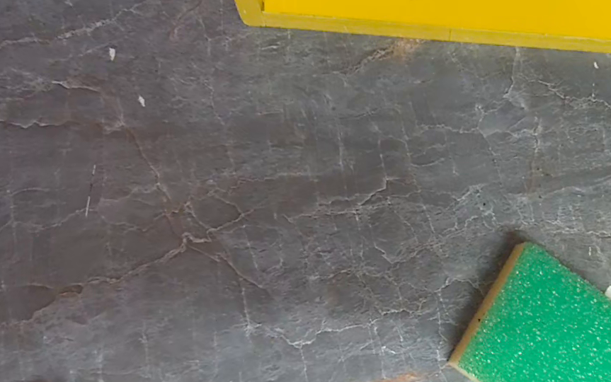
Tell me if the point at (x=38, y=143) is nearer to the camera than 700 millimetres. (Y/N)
Y
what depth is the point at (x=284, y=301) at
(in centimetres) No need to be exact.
Approximately 24 centimetres.
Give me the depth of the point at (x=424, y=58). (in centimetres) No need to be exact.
Its depth is about 27 centimetres.
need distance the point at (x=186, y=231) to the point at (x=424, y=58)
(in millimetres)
Best guess: 153 millimetres.
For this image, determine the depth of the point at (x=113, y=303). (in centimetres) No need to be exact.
Somewhere near 25 centimetres.
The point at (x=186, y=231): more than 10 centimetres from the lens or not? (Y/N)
Y
